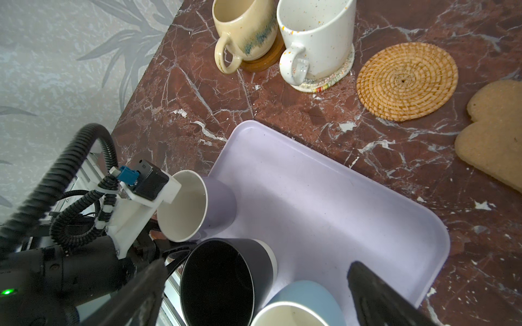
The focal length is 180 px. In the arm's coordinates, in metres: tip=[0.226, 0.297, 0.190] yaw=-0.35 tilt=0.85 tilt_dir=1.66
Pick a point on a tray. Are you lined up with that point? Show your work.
Tray: at (329, 219)
Spot straight below the gripper: (309, 239)
Offset right in the image ≈ 0.028 m
Offset up in the image ≈ 0.024 m
Image right, in the arm's axes = (cos(yaw), sin(yaw)) = (cos(-0.35), sin(-0.35)) = (0.939, -0.343)
Image up, in the arm's axes = (-sin(yaw), cos(yaw)) = (0.343, 0.939)
Move = offset right * image right + offset up * image up = 0.028 * (0.939, -0.343) + 0.024 * (0.343, 0.939) = (0.035, 0.013) m
Target = tip + move = (0.226, 0.297) + (0.035, 0.013) = (0.261, 0.310) m
Length of the move = sqrt(0.035^2 + 0.013^2) = 0.037 m
Lined up (within 0.02 m)? 0.037 >= 0.02, so no
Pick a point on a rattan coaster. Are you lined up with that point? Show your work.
Rattan coaster: at (408, 77)
Spot straight below the gripper: (309, 239)
Offset right in the image ≈ 0.144 m
Offset up in the image ≈ 0.191 m
Image right, in the arm's axes = (cos(yaw), sin(yaw)) = (cos(-0.35), sin(-0.35)) = (0.939, -0.343)
Image up, in the arm's axes = (-sin(yaw), cos(yaw)) = (0.343, 0.939)
Move = offset right * image right + offset up * image up = 0.144 * (0.939, -0.343) + 0.191 * (0.343, 0.939) = (0.201, 0.130) m
Target = tip + move = (0.226, 0.297) + (0.201, 0.130) = (0.427, 0.427) m
Length of the move = sqrt(0.201^2 + 0.130^2) = 0.239 m
Lined up (within 0.02 m)? 0.239 >= 0.02, so no
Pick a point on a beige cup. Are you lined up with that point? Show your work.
Beige cup: at (245, 21)
Spot straight below the gripper: (309, 239)
Offset right in the image ≈ -0.051 m
Offset up in the image ≈ 0.285 m
Image right, in the arm's axes = (cos(yaw), sin(yaw)) = (cos(-0.35), sin(-0.35)) = (0.939, -0.343)
Image up, in the arm's axes = (-sin(yaw), cos(yaw)) = (0.343, 0.939)
Move = offset right * image right + offset up * image up = -0.051 * (0.939, -0.343) + 0.285 * (0.343, 0.939) = (0.050, 0.285) m
Target = tip + move = (0.226, 0.297) + (0.050, 0.285) = (0.276, 0.582) m
Length of the move = sqrt(0.050^2 + 0.285^2) = 0.289 m
Lined up (within 0.02 m)? 0.289 >= 0.02, so no
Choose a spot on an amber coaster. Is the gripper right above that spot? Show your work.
Amber coaster: at (254, 66)
Spot straight below the gripper: (309, 239)
Offset right in the image ≈ -0.073 m
Offset up in the image ≈ 0.284 m
Image right, in the arm's axes = (cos(yaw), sin(yaw)) = (cos(-0.35), sin(-0.35)) = (0.939, -0.343)
Image up, in the arm's axes = (-sin(yaw), cos(yaw)) = (0.343, 0.939)
Move = offset right * image right + offset up * image up = -0.073 * (0.939, -0.343) + 0.284 * (0.343, 0.939) = (0.029, 0.292) m
Target = tip + move = (0.226, 0.297) + (0.029, 0.292) = (0.255, 0.589) m
Length of the move = sqrt(0.029^2 + 0.292^2) = 0.293 m
Lined up (within 0.02 m)? 0.293 >= 0.02, so no
